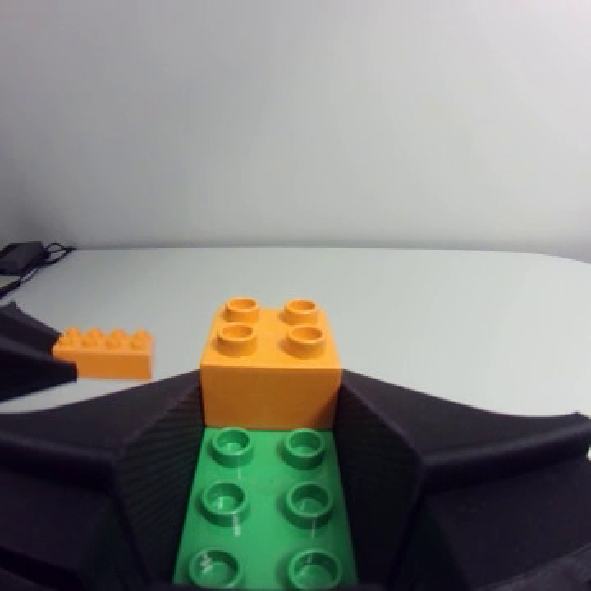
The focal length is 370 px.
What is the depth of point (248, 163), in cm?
67.5
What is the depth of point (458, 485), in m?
0.038
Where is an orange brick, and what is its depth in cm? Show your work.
Pixel: (273, 371)
Edge pixels: (201, 363), (339, 363)
Size in pixels = 339 - 201 = 138 px
Real size ~ 3.3 cm
Distance from the camera = focal length * real size / size in pixels = 370 * 3.3 / 138 = 8.8 cm
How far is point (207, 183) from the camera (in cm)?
72.9
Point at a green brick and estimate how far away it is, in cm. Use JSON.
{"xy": [265, 540], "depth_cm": 6.3}
